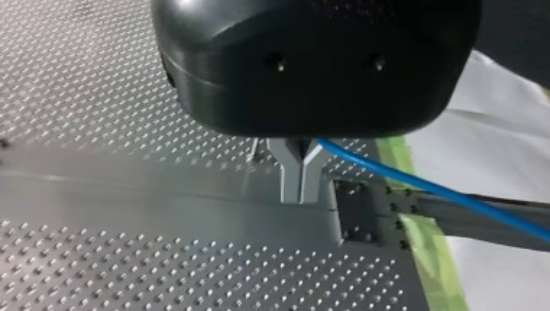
How far away does point (216,272) sit from the point where this was shot? 18.7 inches.
Which has the larger depth value, point (254,223) or point (508,158)? Point (508,158).
closer one? point (262,263) / point (394,214) Point (262,263).
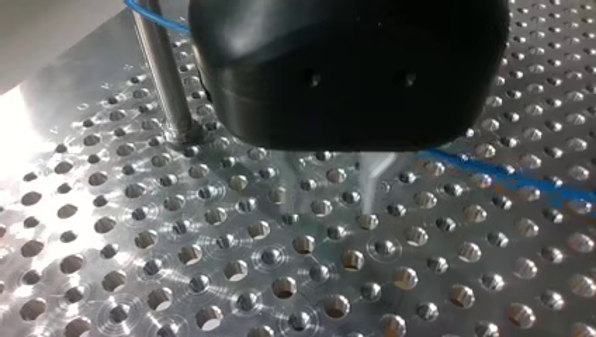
How far away does point (145,320) sit from the point where this was shot? 5.9 inches.
Which has the larger depth value, point (56,299) or point (227,183)? Point (227,183).
closer one? point (562,166) / point (138,291) Point (138,291).
